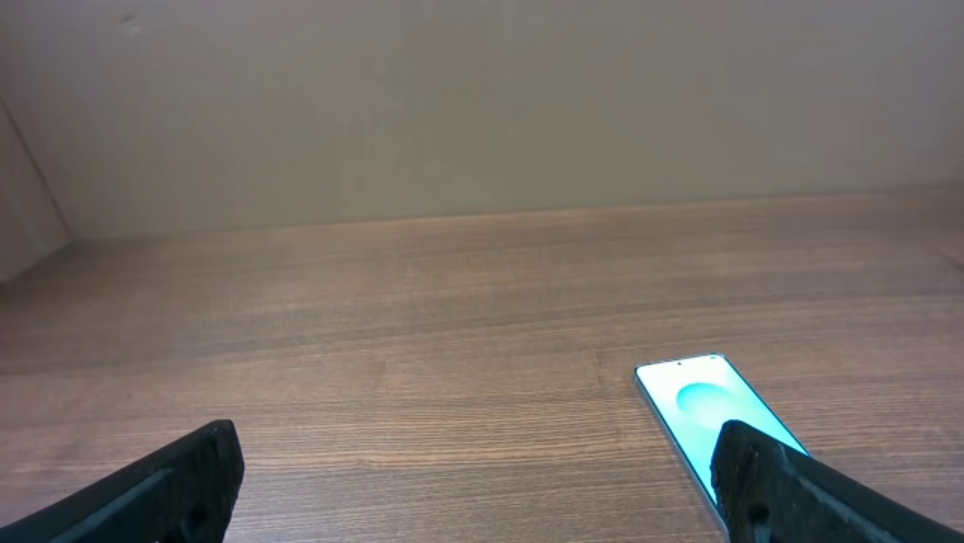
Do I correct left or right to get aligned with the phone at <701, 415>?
right
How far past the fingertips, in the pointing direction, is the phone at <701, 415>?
about 16.7 cm
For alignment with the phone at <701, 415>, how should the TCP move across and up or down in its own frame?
13.9 cm to the right and 14.4 cm down
